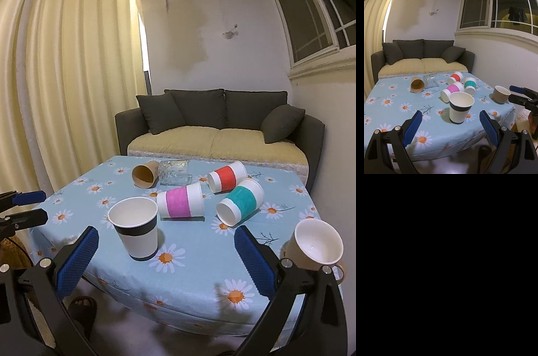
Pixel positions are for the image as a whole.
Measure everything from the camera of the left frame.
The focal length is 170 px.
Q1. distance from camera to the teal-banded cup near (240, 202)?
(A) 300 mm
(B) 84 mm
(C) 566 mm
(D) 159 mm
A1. (A) 300 mm

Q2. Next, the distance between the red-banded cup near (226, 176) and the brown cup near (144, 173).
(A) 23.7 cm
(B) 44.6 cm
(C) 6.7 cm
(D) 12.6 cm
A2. (A) 23.7 cm

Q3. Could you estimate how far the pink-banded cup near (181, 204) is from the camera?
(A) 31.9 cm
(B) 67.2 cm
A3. (A) 31.9 cm

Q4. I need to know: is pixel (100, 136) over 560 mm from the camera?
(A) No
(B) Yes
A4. (B) Yes

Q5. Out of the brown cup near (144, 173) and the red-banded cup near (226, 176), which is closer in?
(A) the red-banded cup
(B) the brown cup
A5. (A) the red-banded cup

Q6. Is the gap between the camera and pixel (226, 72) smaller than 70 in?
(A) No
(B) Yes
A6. (B) Yes

